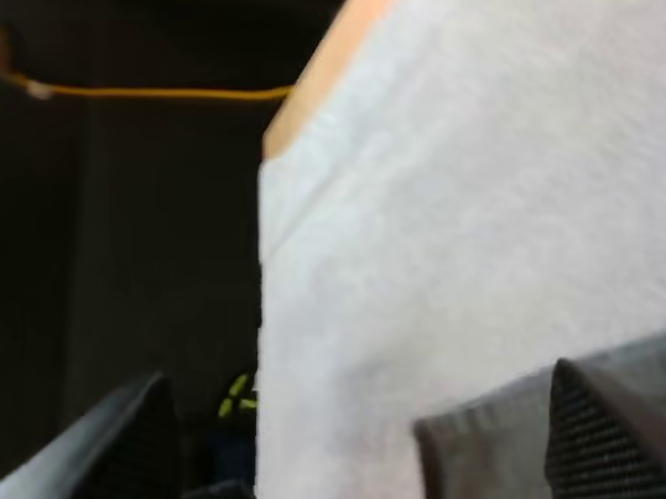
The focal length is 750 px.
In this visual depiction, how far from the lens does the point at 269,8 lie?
122.4 centimetres

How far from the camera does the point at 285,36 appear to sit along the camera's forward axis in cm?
124.4

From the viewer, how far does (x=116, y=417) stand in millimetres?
98

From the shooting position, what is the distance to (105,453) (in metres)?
0.090

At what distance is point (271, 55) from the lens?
4.065 feet

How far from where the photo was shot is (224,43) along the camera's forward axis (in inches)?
47.68

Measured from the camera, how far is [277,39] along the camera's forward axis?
4.072ft
